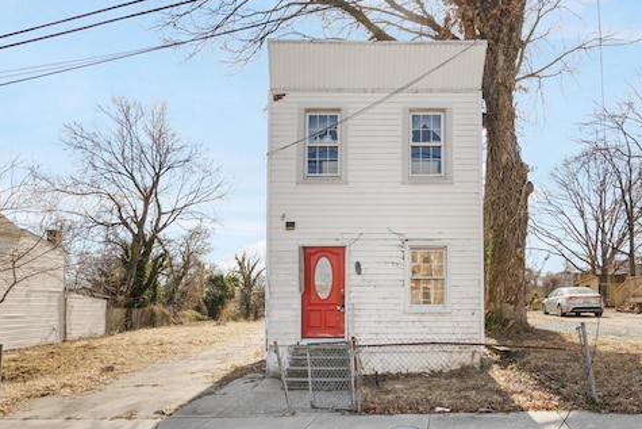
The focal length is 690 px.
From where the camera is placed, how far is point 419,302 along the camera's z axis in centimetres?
1278

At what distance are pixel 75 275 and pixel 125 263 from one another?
4.51m

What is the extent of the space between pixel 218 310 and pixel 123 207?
22.9 feet

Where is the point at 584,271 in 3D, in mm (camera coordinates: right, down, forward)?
(19658, 4231, 50691)

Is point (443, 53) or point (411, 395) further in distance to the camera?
point (443, 53)

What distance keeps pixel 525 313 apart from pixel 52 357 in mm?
11600

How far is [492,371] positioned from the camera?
1215 centimetres

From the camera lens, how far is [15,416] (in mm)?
10479

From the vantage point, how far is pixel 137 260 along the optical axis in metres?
32.9

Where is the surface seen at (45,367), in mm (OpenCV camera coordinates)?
(-5991, 3315, 15254)

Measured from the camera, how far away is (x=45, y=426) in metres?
9.77

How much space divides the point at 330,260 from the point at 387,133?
2.64 meters

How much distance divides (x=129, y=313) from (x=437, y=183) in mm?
20664

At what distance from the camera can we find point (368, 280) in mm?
12717

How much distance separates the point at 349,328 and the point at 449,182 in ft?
10.8

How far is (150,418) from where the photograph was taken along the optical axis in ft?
32.7

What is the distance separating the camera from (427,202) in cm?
1280

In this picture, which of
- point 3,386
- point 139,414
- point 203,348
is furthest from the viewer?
point 203,348

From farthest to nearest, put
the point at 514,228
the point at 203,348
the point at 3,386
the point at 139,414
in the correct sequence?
the point at 203,348 → the point at 514,228 → the point at 3,386 → the point at 139,414

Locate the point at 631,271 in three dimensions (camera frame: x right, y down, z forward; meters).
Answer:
(21.61, 3.95, 47.14)

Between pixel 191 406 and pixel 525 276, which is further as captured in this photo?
pixel 525 276

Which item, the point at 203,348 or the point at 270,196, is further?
the point at 203,348

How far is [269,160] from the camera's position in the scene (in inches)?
513
